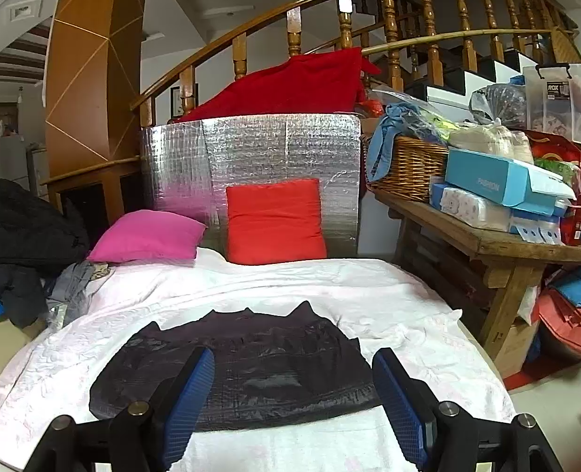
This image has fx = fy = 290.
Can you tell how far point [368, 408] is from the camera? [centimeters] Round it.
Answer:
Approx. 41 cm
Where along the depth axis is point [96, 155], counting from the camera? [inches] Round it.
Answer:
Approx. 39 in
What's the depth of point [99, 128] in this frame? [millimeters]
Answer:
Approx. 952 mm
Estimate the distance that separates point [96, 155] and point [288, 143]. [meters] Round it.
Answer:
Approx. 0.84 m
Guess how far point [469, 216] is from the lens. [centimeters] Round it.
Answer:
Approx. 64 cm
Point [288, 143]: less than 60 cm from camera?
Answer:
No
